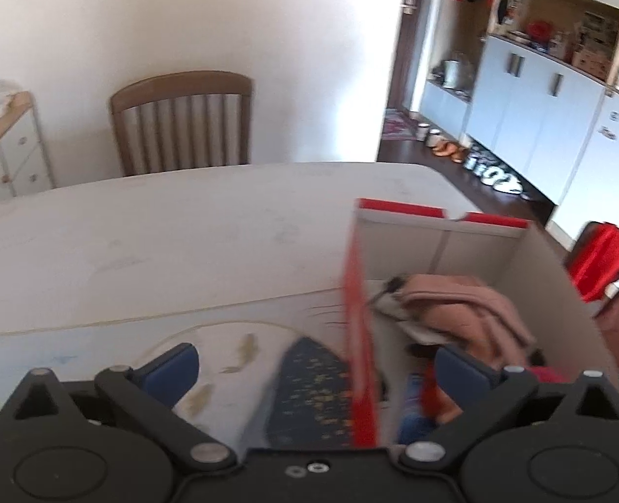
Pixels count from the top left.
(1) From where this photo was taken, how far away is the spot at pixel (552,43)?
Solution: 176.3 centimeters
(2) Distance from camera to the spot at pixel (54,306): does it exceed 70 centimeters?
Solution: No
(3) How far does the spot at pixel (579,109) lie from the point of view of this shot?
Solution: 149.9 centimeters
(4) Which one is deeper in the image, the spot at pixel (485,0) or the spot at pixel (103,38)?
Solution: The spot at pixel (485,0)
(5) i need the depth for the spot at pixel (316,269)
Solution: 43.1 centimeters
